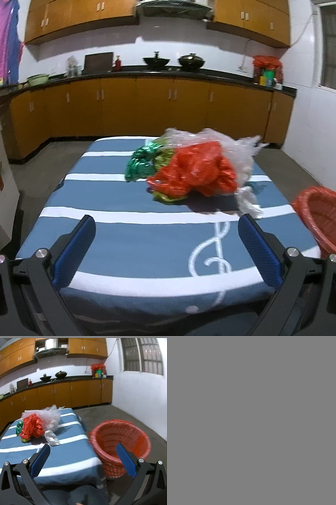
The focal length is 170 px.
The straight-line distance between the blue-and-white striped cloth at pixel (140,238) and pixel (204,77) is 1.73 metres.
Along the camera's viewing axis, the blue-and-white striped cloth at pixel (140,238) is 0.26 metres out.
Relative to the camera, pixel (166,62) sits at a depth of 1.70 metres.
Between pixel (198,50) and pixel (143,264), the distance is 2.39 metres.
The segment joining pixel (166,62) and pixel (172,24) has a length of 0.66 metres.
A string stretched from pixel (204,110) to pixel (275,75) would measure 1.24 metres.
